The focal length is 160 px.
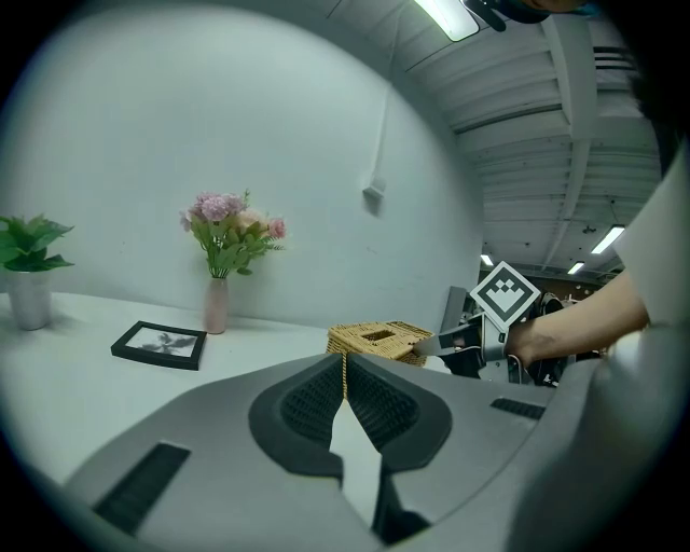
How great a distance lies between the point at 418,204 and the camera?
899mm

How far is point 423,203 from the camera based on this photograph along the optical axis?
92.6 centimetres

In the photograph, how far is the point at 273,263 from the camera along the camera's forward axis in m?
0.499

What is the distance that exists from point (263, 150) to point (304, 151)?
5.80 inches

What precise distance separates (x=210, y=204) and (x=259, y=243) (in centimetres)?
13.0

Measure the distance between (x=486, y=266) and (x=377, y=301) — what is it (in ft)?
19.198

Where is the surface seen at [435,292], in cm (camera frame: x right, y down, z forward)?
(66.6, 13.8, 110.6)

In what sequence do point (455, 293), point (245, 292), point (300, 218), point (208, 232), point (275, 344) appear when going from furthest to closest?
1. point (455, 293)
2. point (300, 218)
3. point (245, 292)
4. point (275, 344)
5. point (208, 232)

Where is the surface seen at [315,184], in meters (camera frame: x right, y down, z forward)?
(-0.105, -0.324, 0.543)

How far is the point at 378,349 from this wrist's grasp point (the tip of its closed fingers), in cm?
14.9

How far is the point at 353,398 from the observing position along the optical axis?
3.70 inches

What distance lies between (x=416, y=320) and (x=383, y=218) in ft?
2.268

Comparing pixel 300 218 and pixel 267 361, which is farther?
pixel 300 218

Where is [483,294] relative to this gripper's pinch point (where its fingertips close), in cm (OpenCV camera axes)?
(17.1, -2.6, 6.2)

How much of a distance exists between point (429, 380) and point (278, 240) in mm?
526

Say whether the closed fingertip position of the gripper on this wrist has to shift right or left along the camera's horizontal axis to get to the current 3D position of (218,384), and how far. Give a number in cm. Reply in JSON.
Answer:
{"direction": "left", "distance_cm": 6.7}

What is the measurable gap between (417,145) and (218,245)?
1.248 meters

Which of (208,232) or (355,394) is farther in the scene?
(208,232)

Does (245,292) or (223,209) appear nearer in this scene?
(223,209)

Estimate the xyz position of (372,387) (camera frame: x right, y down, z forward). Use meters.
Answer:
(0.015, 0.062, 0.078)

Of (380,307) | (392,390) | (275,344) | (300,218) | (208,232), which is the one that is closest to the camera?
(392,390)

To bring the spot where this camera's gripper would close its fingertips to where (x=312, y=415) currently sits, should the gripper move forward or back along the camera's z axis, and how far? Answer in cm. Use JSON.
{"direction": "back", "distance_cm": 4.0}

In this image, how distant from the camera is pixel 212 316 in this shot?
31.0cm

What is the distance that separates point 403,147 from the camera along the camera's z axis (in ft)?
2.603

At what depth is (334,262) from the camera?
62.2 cm

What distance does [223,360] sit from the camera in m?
0.245

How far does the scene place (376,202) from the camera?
71.0 cm
